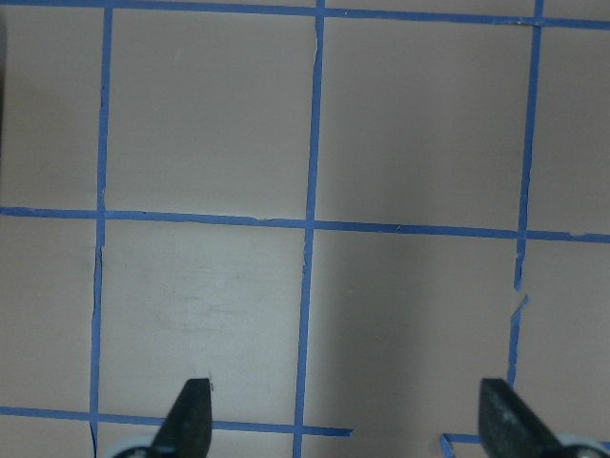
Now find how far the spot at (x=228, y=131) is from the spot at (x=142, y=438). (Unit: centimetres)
Roughly 36.7 cm.
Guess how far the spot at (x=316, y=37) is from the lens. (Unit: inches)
Roughly 19.4 in.
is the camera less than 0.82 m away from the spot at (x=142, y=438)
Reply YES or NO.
YES.
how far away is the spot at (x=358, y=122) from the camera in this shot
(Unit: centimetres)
Roughly 49.5 cm.
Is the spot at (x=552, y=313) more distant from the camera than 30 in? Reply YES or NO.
NO.
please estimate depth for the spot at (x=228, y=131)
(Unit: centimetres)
Roughly 49.7 cm.
